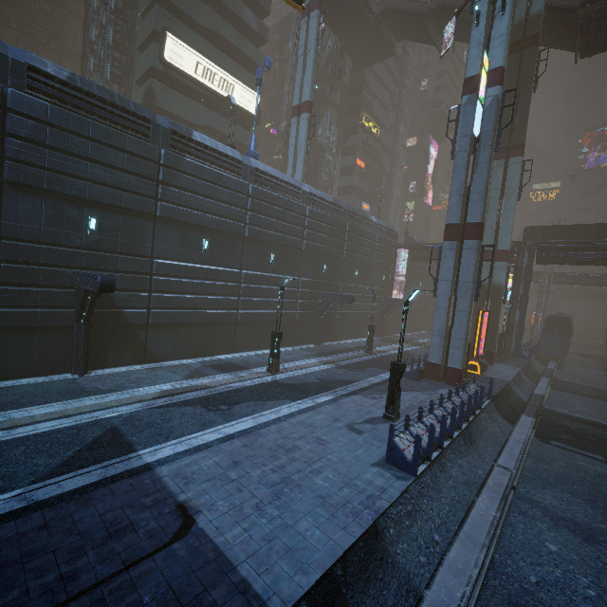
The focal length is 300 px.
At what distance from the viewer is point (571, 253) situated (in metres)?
29.1

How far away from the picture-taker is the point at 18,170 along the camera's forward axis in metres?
12.4

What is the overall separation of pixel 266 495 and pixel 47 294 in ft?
43.2

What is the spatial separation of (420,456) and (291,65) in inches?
2194

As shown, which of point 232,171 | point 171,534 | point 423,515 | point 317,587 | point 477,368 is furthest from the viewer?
point 477,368

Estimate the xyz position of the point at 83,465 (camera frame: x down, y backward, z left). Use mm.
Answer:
(4304, -8078, 5844)

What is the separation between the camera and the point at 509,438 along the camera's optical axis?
520 inches

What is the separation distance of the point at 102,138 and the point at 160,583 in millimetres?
17152

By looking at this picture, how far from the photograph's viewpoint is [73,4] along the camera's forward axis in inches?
1715

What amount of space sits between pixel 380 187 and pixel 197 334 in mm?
45621

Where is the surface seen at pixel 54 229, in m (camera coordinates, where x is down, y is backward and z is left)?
(-3.35, -13.66, 11.20)

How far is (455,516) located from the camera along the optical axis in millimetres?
8977

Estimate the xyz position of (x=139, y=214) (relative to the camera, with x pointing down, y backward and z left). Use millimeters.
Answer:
(-4725, -16172, 8718)

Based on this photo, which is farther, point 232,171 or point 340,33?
point 340,33

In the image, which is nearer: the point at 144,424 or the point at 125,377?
the point at 144,424

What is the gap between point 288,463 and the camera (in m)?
9.11

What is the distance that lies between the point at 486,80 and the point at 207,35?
89.7 ft

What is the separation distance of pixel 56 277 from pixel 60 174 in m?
4.55

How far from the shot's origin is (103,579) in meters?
5.21

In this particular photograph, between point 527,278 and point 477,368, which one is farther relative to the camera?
point 527,278

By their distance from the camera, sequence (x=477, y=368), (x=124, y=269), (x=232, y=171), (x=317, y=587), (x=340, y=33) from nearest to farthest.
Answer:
(x=317, y=587)
(x=124, y=269)
(x=232, y=171)
(x=477, y=368)
(x=340, y=33)

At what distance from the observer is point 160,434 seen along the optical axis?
9961 millimetres

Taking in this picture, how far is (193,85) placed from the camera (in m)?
28.7
